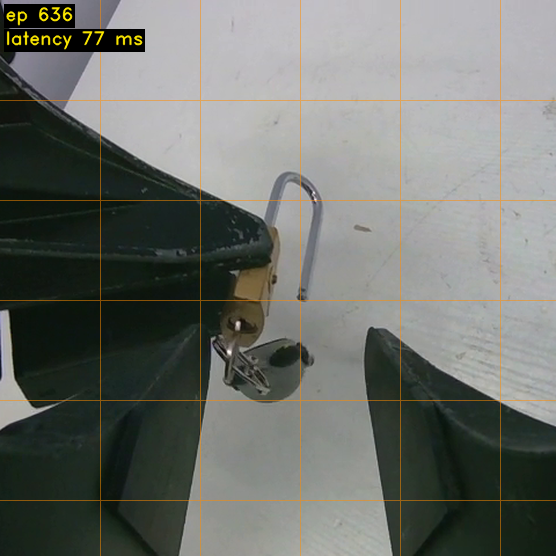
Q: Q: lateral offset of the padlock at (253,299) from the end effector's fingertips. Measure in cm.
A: Best guess: 0.8 cm left.
